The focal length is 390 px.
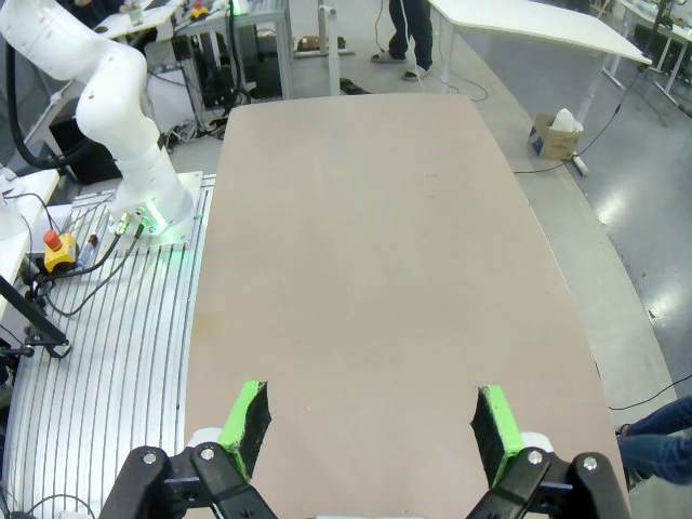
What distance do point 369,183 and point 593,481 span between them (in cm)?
68.0

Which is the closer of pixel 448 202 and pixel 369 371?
pixel 369 371

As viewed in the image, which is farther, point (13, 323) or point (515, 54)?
point (515, 54)

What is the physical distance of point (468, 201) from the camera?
2.248 feet

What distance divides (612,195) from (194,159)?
8.633 feet

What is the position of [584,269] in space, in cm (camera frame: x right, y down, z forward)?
(120.3, -1.7, 170.3)

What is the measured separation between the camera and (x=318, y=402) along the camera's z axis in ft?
1.599

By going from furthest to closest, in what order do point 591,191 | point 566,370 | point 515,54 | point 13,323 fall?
point 515,54 → point 591,191 → point 13,323 → point 566,370

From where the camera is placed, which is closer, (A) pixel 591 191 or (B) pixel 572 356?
(B) pixel 572 356

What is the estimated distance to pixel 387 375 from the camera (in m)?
0.507

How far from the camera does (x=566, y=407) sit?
464mm

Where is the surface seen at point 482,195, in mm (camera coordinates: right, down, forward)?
(259, -148, 694)

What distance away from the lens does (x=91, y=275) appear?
77.2 cm

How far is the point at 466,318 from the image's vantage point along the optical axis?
55.1 cm

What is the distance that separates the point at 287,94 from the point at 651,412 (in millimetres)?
2639

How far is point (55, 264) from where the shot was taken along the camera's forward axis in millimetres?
750

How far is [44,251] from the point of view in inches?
32.21

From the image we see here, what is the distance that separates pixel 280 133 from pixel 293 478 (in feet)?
2.250

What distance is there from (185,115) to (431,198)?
2.166 metres

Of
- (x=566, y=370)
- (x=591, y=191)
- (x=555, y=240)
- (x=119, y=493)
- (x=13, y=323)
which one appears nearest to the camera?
(x=119, y=493)

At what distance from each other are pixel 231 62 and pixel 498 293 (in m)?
2.189

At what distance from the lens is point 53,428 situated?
0.566 metres

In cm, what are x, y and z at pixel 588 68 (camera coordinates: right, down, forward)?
(259.9, -219.1, 316.2)
